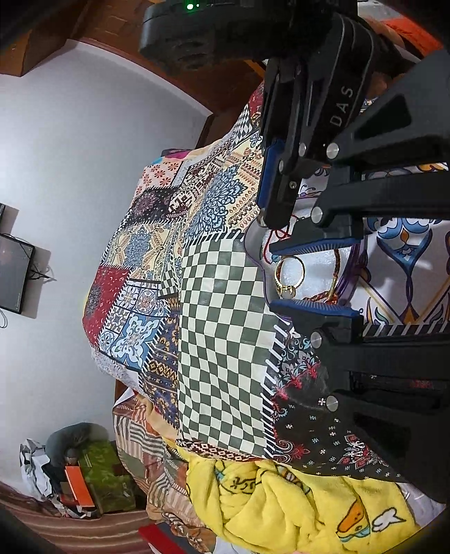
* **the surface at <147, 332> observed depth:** 16 inches
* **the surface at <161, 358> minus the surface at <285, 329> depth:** 8 inches
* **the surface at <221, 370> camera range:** 8 inches
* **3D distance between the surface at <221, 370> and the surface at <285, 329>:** 3 inches
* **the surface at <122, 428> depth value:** 25 inches
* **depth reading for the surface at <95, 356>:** 19 inches
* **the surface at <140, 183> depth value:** 28 inches
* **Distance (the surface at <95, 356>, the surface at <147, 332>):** 10 inches
